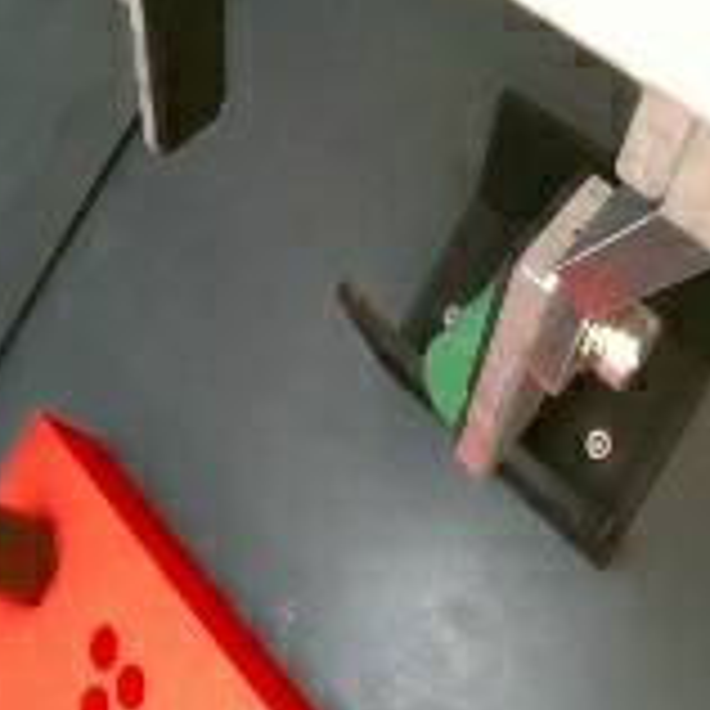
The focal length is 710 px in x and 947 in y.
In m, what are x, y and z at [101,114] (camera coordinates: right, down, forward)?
(-0.157, -0.112, 0.425)

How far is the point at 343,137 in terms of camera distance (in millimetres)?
392

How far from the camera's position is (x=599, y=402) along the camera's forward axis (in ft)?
1.026

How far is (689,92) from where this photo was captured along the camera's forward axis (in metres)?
0.072

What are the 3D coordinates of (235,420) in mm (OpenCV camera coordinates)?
(-64, 26, 371)

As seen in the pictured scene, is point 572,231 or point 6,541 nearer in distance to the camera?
point 572,231

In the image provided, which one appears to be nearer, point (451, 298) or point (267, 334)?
point (451, 298)

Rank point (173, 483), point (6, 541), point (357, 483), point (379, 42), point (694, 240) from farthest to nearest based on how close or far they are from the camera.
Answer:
point (379, 42) > point (173, 483) > point (357, 483) > point (6, 541) > point (694, 240)

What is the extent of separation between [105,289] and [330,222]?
0.145 meters

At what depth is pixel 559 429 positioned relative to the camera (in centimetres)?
31.5

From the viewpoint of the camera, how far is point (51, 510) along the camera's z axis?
1.091 ft

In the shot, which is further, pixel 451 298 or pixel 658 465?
pixel 451 298

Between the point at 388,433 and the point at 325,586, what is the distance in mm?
63

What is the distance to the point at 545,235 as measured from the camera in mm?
110

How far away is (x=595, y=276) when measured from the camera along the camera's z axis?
4.17 inches

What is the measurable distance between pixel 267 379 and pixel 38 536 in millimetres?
129

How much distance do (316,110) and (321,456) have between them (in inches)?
5.90

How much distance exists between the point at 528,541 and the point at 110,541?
0.190 metres

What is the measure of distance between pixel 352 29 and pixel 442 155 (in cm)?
8.5

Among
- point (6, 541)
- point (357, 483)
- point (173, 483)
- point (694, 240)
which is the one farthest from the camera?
point (173, 483)

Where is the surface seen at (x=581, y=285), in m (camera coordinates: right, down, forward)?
(0.033, -0.007, 0.107)

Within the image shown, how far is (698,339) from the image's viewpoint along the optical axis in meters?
0.303

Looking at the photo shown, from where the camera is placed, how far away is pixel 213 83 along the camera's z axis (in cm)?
17.3
